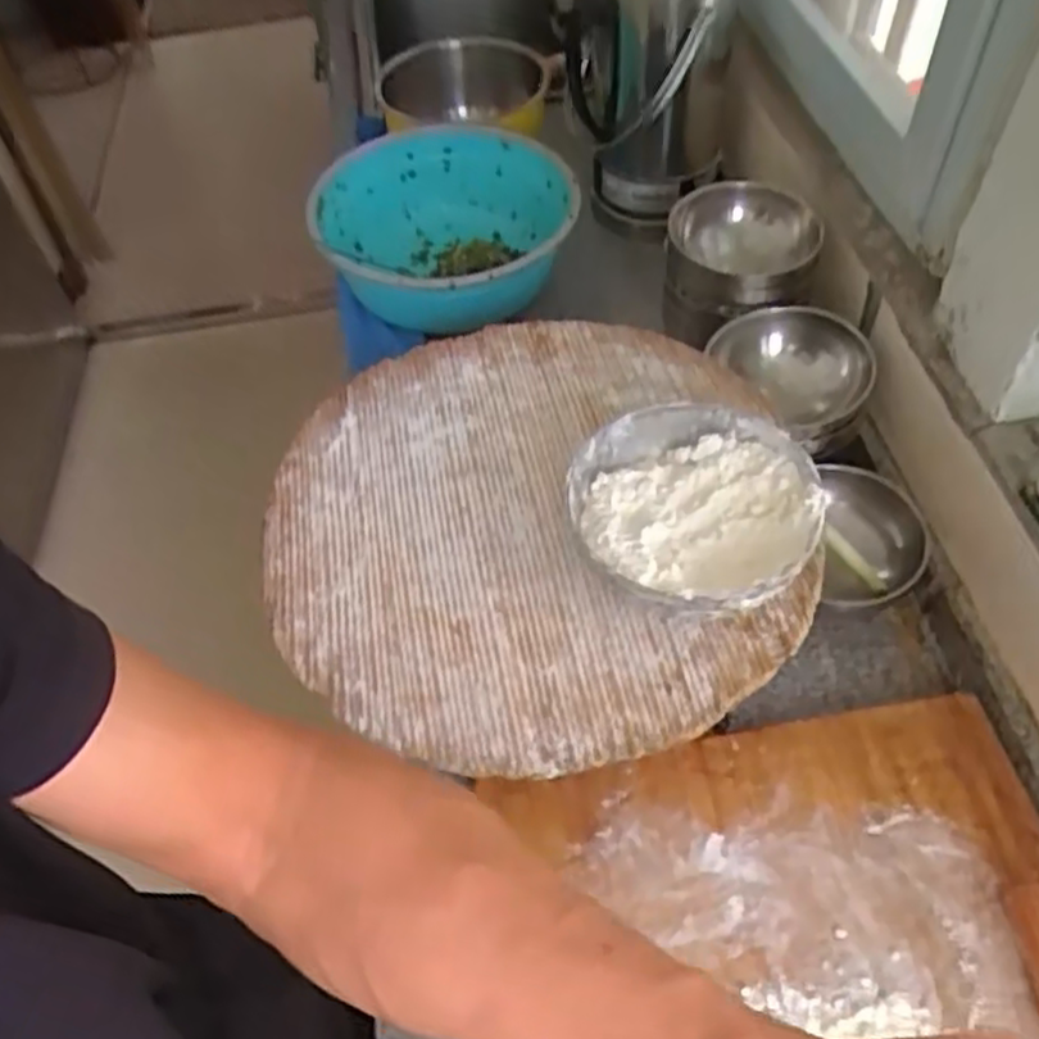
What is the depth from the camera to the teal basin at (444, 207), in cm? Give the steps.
Edges: (306, 213), (579, 213)
True size parallel to the image plane ~ 31.6 cm
Apparent size = 579 - 306 = 273 px
Focal length ~ 900 px
Depth = focal length * true size / apparent size = 900 * 31.6 / 273 = 104.2 cm
